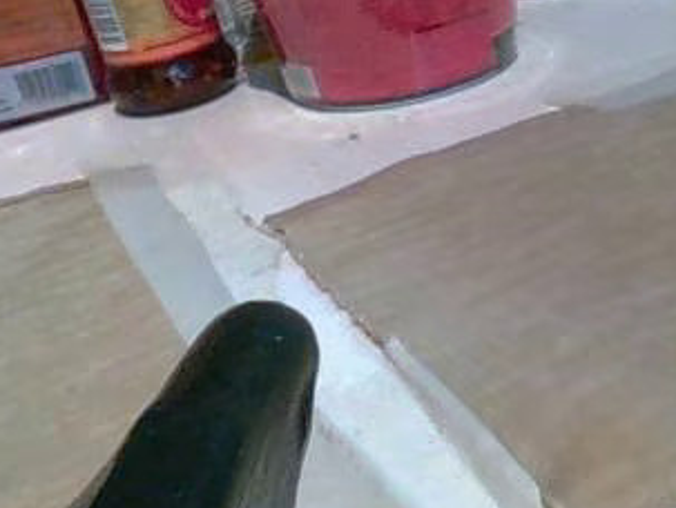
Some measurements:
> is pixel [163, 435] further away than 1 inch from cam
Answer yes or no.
Yes
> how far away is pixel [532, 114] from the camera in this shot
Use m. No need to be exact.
About 0.32 meters
